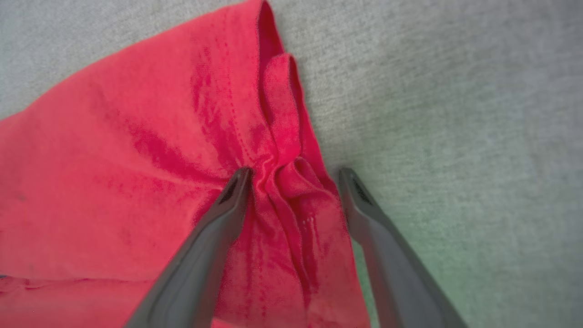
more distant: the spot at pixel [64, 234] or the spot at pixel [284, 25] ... the spot at pixel [64, 234]
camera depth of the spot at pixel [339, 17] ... 3.8 in
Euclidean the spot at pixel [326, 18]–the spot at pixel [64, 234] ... 8.8 in
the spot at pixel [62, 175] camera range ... 5.9 in
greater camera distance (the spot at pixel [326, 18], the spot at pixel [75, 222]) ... the spot at pixel [75, 222]
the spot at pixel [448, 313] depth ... 2.0 in
